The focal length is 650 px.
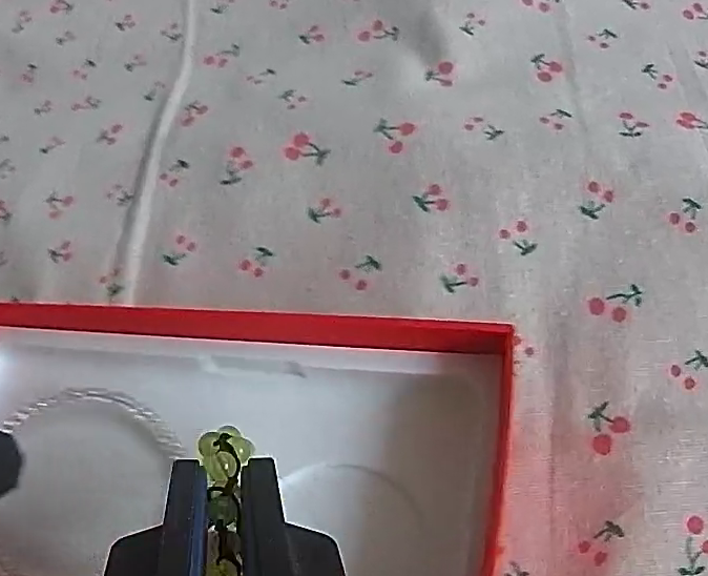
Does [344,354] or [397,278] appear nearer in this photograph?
[344,354]

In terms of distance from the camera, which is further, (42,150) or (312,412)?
(42,150)

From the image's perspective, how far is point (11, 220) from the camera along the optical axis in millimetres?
282

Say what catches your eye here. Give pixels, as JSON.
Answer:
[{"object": "green bead bracelet", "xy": [220, 447]}]

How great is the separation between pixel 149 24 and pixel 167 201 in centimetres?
13.1

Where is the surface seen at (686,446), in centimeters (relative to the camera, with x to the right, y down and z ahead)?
(10.4, 4.6, 17.5)

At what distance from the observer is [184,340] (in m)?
0.184

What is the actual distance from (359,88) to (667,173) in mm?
129

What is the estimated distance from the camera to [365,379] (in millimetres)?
171

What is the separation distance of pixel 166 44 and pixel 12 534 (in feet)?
0.843

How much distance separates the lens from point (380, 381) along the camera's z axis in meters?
0.169

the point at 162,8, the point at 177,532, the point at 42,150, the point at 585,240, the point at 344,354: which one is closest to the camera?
the point at 177,532

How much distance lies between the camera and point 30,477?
0.179 m

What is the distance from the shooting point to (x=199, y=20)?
31.7 centimetres

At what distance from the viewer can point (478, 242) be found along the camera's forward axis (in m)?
0.222

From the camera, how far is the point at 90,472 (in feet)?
0.582

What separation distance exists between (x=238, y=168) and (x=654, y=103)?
0.175m

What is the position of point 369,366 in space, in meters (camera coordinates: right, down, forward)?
(0.004, 0.020, 0.170)
